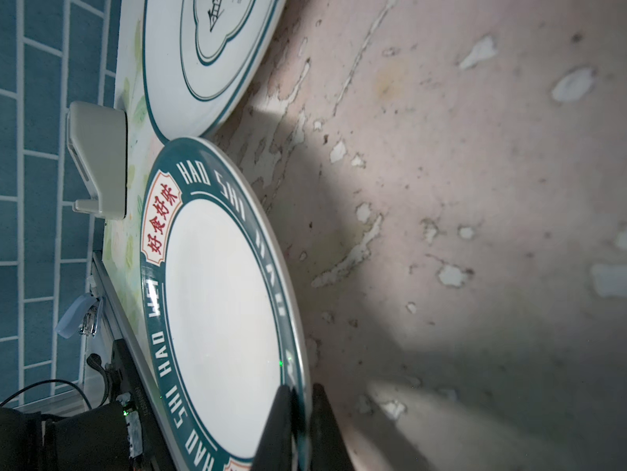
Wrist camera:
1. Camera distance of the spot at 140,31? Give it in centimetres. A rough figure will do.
The camera is 27 centimetres from the spot at 140,31.
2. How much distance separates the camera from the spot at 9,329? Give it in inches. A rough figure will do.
About 15 inches.
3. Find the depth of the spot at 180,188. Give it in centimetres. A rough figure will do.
It's roughly 14 centimetres from the lens.
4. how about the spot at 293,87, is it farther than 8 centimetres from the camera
Yes.
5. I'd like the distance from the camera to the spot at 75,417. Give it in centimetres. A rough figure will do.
About 22 centimetres.
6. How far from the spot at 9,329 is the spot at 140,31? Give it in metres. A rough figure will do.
Just about 0.46 metres.
